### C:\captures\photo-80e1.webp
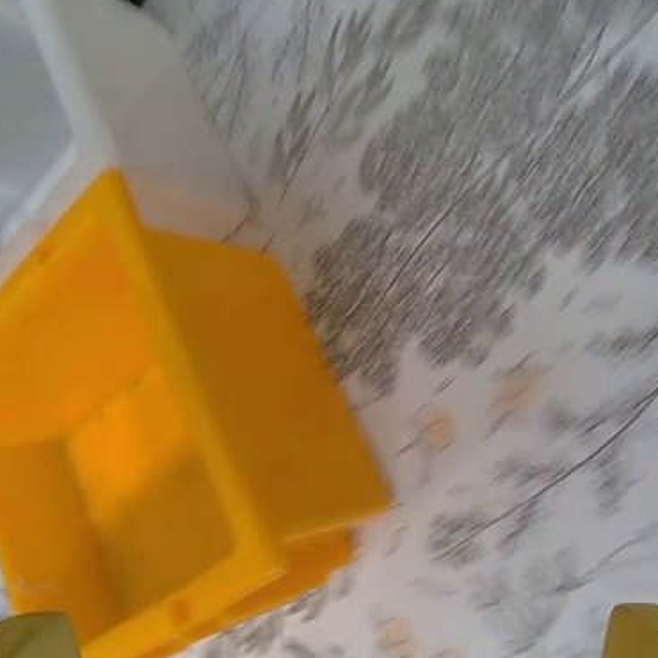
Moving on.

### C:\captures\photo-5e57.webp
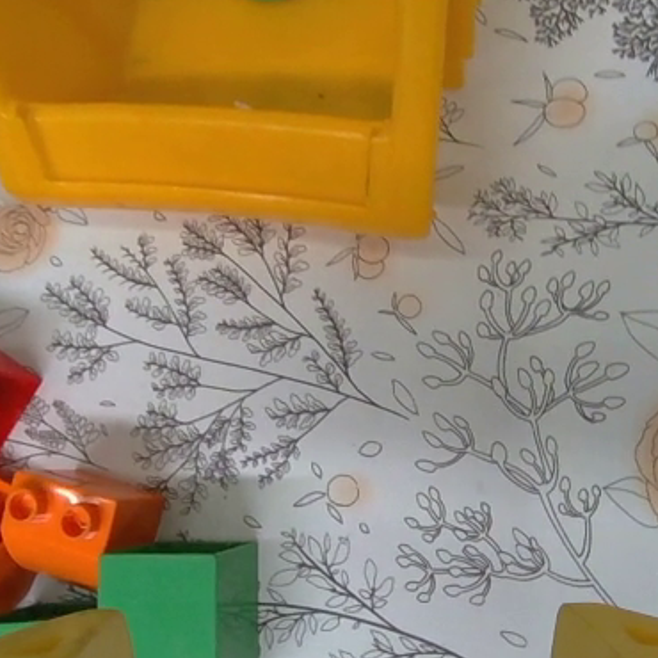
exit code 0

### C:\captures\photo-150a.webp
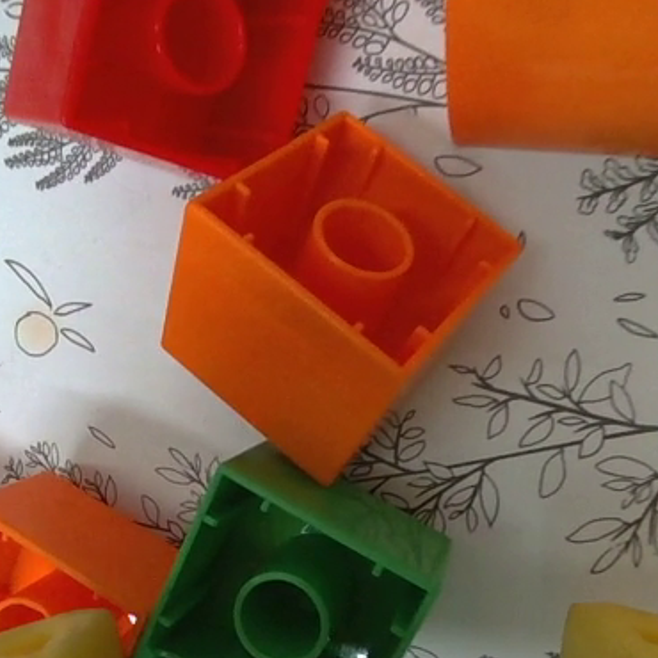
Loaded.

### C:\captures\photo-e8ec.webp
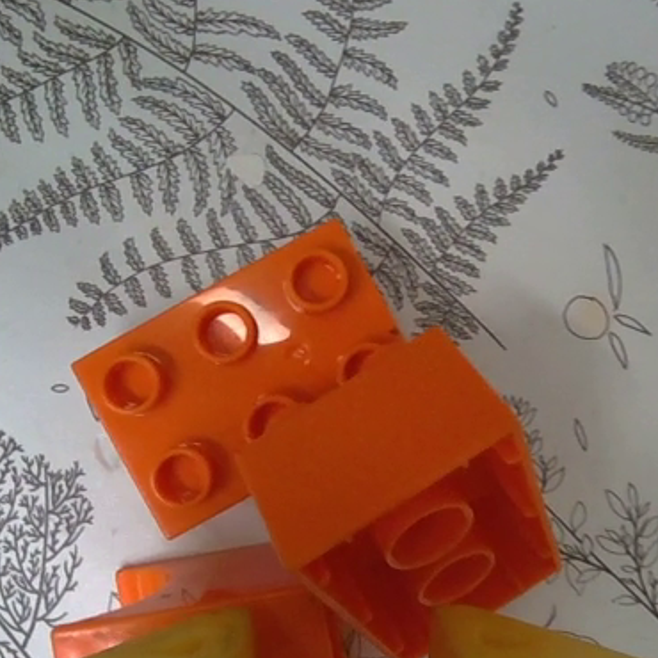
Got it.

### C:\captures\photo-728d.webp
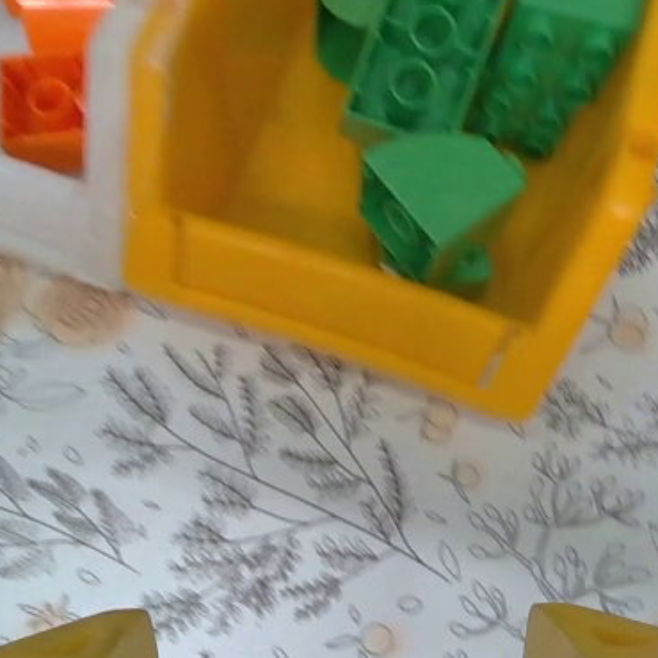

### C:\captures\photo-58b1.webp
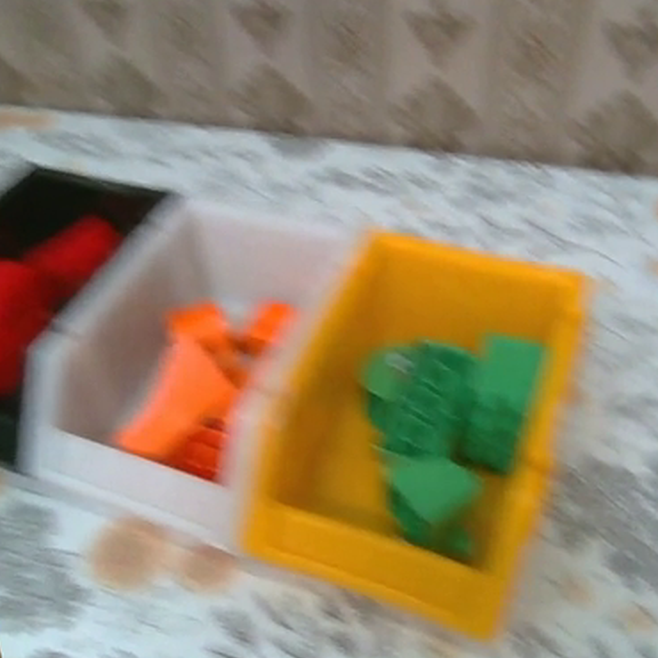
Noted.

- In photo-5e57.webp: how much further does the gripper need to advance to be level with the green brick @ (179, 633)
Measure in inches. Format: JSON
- {"estimate_in": 2.2}
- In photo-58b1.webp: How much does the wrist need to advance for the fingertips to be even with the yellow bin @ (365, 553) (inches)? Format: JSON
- {"estimate_in": 6.6}
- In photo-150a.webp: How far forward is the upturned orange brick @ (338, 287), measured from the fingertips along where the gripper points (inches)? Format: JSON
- {"estimate_in": 0.4}
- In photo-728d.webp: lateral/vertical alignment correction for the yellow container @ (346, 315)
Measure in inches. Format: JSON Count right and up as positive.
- {"right_in": 0.1, "up_in": 0.3}
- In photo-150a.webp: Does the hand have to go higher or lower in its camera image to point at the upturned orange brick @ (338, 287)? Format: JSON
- {"estimate": "up"}
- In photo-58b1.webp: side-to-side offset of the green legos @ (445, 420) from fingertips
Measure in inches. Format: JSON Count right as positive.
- {"right_in": 2.1}
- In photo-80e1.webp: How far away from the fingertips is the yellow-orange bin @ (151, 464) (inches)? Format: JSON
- {"estimate_in": 8.1}
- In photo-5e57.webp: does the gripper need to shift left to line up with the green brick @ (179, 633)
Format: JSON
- {"estimate": true}
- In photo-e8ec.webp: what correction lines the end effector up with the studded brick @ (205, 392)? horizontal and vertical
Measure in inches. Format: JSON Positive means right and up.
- {"right_in": -0.8, "up_in": 1.0}
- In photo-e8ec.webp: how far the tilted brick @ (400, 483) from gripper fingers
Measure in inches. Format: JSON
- {"estimate_in": 1.1}
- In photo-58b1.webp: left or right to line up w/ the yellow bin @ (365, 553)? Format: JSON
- {"estimate": "right"}
